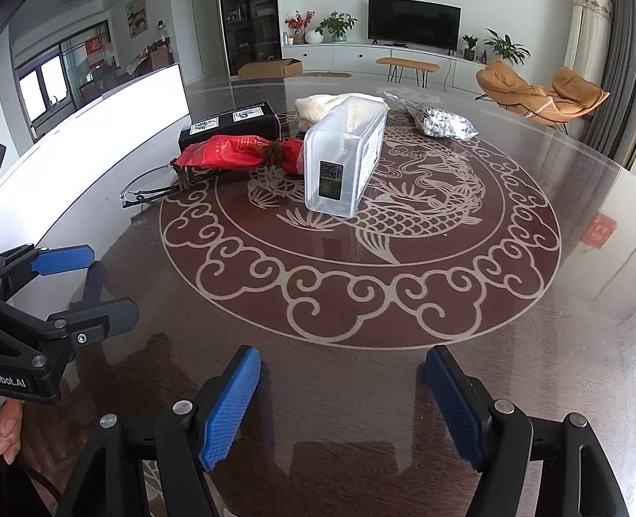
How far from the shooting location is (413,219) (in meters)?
0.182

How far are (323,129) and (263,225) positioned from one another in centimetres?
7.5

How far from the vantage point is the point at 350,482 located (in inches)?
3.34

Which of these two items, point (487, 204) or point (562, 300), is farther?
point (487, 204)

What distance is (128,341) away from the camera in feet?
0.440

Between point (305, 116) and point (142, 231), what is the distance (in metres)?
0.180

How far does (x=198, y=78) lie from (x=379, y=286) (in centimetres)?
509.6

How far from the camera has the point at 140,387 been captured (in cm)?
11.6

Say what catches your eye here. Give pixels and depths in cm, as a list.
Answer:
- silver foil bag (440, 122): 25.1 cm

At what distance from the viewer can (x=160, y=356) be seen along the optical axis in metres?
0.128

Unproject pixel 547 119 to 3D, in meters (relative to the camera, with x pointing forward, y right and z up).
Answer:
(1.109, 1.349, 0.882)

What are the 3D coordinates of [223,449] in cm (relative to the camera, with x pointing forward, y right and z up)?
(6.8, -3.1, -5.7)

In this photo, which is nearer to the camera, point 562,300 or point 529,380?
point 529,380

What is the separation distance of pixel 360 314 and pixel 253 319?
0.055 metres

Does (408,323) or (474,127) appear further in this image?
(474,127)

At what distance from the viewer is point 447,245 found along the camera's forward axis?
164 millimetres

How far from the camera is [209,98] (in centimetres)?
47.9

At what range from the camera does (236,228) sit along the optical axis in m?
0.188
